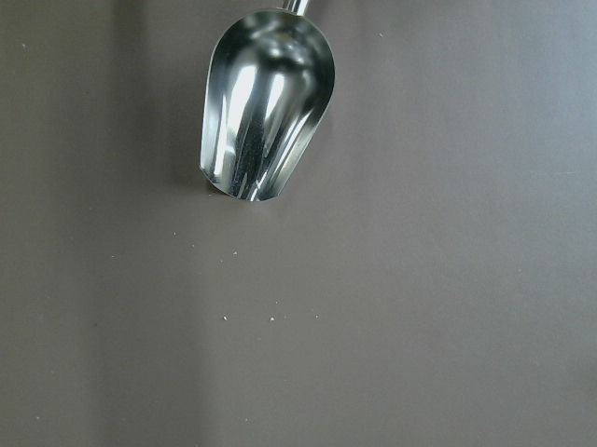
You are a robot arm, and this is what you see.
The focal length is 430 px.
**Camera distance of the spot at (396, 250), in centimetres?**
~37.2 centimetres

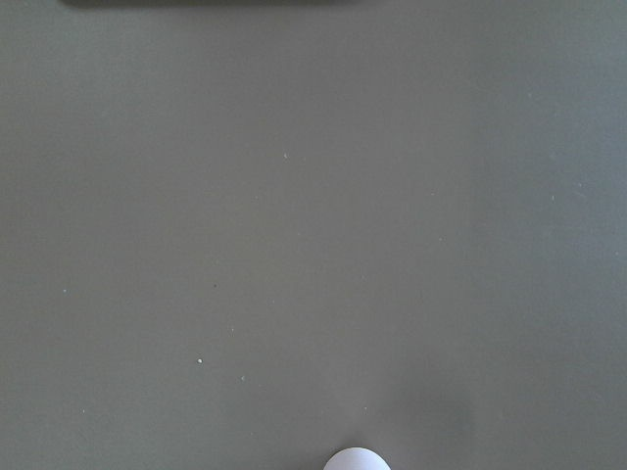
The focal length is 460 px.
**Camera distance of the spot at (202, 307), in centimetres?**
~37.0 centimetres

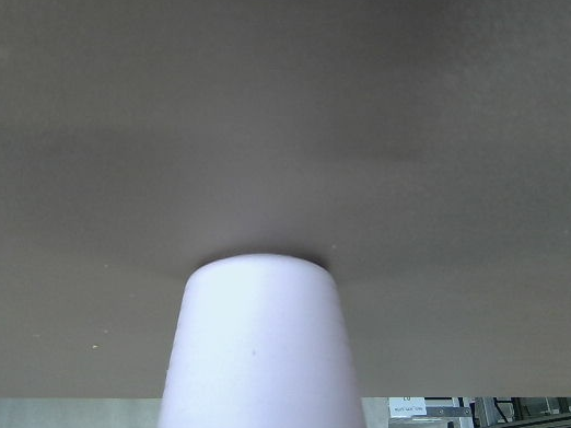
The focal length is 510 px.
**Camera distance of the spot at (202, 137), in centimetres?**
~11.4 centimetres

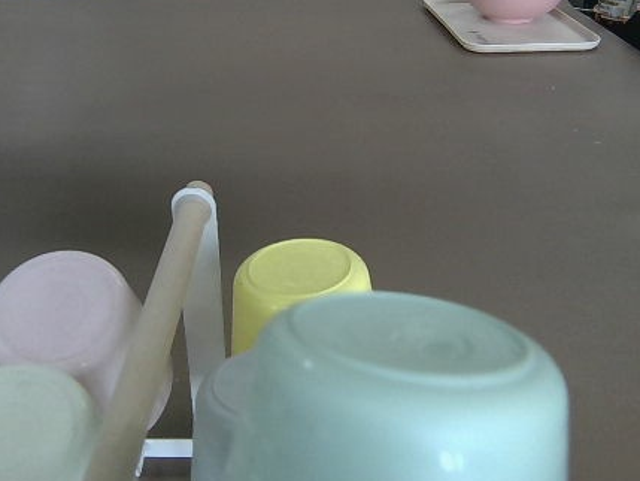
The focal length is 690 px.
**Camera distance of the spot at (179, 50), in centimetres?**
~103.1 centimetres

